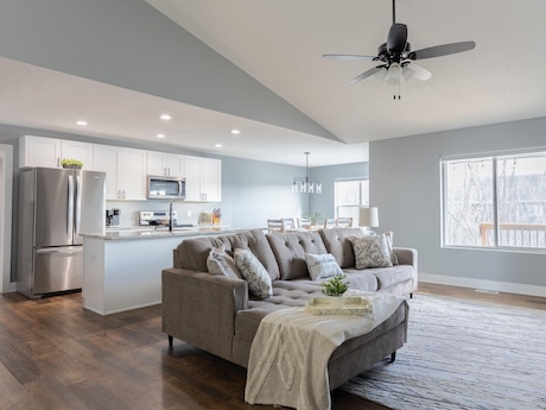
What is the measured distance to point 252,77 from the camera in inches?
204

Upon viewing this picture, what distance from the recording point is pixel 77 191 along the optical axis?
5664mm

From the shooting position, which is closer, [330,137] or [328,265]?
[328,265]

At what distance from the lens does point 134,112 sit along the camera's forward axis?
4849 millimetres

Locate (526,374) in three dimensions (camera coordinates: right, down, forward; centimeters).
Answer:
(187, 125, 263)

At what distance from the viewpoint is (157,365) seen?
2.99m

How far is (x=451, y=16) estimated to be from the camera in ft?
10.8

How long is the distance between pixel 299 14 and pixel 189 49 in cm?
152

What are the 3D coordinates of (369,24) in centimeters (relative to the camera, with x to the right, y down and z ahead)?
(97, -181, 361)

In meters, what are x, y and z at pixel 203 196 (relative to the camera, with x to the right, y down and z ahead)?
(-1.42, -0.18, 7.88)

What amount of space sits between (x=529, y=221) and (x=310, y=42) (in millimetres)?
3998

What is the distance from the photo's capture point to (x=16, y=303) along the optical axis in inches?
197

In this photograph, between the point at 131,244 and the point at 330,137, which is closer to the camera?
the point at 131,244

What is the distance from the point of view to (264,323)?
2456 mm

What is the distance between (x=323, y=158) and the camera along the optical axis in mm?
8794

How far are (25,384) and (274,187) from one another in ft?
24.4

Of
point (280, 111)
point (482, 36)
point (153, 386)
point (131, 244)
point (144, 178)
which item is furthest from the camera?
point (144, 178)

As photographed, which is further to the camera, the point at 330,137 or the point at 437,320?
the point at 330,137

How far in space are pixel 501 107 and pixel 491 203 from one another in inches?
60.4

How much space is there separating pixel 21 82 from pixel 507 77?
5.17 m

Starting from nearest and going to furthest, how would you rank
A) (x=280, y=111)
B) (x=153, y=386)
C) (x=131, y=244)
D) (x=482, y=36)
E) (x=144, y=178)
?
(x=153, y=386), (x=482, y=36), (x=131, y=244), (x=280, y=111), (x=144, y=178)

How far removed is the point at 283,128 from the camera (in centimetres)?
566

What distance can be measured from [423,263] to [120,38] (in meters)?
5.33
